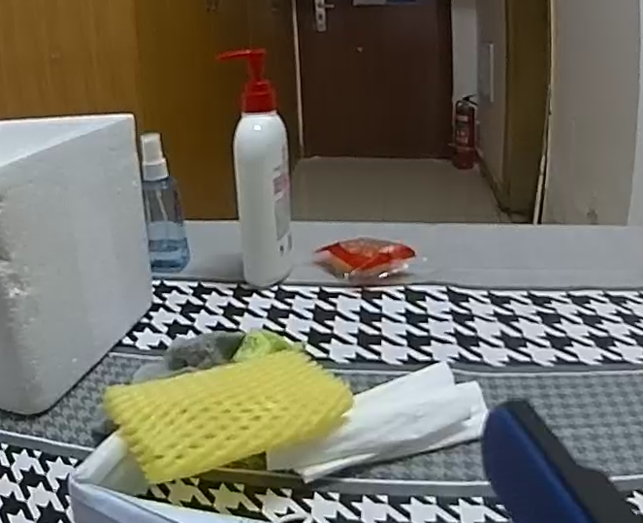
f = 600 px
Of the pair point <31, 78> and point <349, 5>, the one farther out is point <349, 5>.
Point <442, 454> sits 31.3 cm from the camera.
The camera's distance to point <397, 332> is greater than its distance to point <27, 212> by 13.0 cm.
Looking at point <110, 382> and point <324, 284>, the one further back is point <324, 284>.
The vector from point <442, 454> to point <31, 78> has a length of 161.3 cm.
